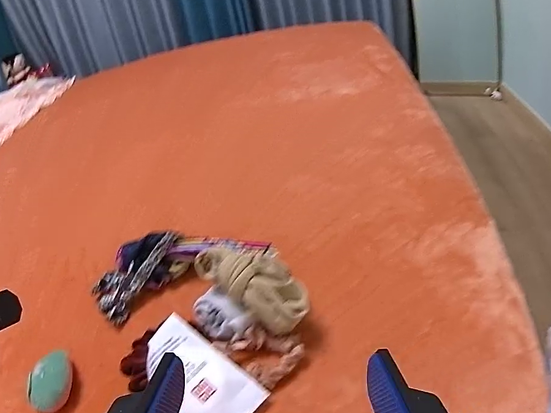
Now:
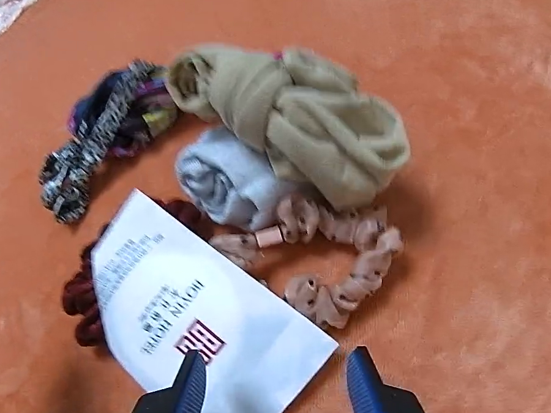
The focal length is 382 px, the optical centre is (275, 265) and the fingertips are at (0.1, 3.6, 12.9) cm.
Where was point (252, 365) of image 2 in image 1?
[226, 402]
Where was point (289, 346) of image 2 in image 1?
[246, 394]
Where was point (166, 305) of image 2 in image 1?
[189, 372]
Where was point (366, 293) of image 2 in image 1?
[284, 373]
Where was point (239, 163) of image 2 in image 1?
[228, 308]
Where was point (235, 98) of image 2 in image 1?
[230, 277]
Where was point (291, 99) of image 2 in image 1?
[255, 281]
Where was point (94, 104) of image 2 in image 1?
[138, 251]
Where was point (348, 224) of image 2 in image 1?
[280, 341]
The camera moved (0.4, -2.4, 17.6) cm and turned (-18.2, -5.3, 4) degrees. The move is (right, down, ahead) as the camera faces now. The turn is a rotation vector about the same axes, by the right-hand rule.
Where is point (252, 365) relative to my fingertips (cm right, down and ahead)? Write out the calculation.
In image 1: (226, 402)
Lens distortion: too large to triangulate
Estimated depth ~ 14.3 cm
Right of the camera ~ -0.9 cm
Down from the camera ~ 3.9 cm
Offset = (right, down, depth) - fingertips = (-0.9, 3.9, 14.3) - (0.1, 3.6, 12.9) = (-1.0, 0.3, 1.4) cm
Between the fingers? maybe
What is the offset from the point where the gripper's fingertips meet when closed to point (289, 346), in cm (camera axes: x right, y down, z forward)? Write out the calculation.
In image 1: (246, 394)
Lens distortion: too large to triangulate
Estimated depth ~ 14.3 cm
Right of the camera = (x - centre x) * depth / focal length = (289 - 275) * 14.3 / 382 = 0.5 cm
Down from the camera = (y - centre y) * depth / focal length = (346 - 265) * 14.3 / 382 = 3.0 cm
Offset = (right, down, depth) - fingertips = (0.5, 3.0, 14.3) - (0.1, 3.6, 12.9) = (0.4, -0.6, 1.4) cm
Between the fingers? maybe
